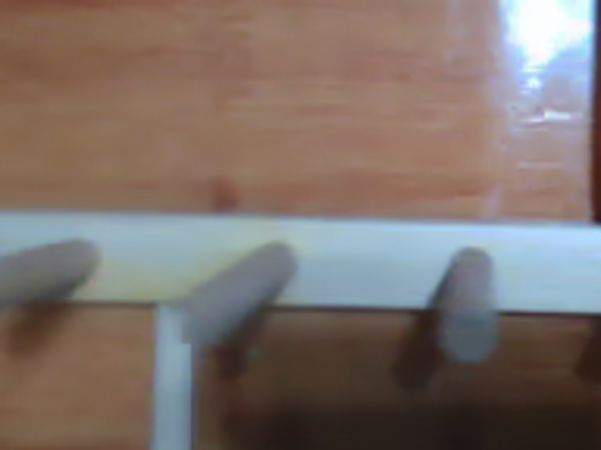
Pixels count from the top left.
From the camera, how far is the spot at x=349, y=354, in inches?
13.0 in
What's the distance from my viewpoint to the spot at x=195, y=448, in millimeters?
336 mm
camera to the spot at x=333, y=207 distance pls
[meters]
0.331 m
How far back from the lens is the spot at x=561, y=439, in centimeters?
32.6 cm
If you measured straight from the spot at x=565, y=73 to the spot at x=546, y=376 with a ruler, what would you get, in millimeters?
71 mm
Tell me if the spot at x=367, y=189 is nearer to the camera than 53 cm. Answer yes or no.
yes
